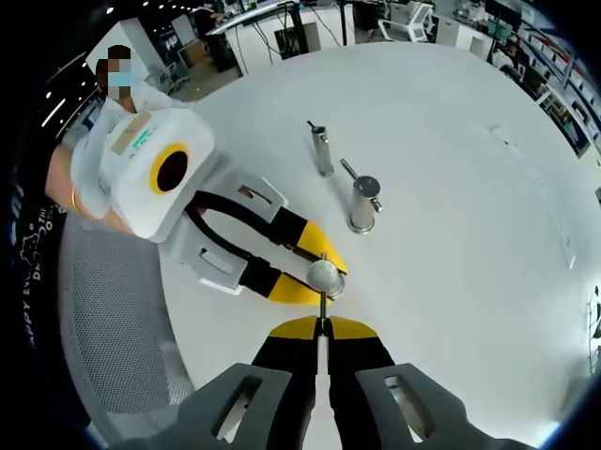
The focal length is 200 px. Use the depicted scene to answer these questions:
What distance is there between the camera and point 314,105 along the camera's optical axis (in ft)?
0.89

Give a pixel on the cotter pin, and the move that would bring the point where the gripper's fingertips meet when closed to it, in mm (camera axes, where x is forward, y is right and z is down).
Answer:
(321,302), offset (-12, 1, -17)

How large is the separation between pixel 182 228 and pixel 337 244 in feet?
0.44

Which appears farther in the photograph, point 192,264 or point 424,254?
point 424,254

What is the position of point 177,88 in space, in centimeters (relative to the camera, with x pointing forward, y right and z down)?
(242.5, -261.6, -271.1)

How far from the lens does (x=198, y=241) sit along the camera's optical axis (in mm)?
117

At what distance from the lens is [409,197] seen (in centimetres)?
19.3

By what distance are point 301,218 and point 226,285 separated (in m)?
0.07

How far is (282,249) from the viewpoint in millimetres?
195

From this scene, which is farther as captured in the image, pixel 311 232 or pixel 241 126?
pixel 241 126

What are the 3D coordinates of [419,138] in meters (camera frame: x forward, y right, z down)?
(0.220, 0.142, -0.121)

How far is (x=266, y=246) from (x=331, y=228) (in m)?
0.07

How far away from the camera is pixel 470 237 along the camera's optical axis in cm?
16.5

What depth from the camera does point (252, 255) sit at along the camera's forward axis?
126 millimetres

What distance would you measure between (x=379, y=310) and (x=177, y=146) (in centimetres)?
18.8

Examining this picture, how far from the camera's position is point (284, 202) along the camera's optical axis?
0.14m

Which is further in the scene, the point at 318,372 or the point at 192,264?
the point at 318,372

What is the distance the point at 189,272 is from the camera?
20.3 cm
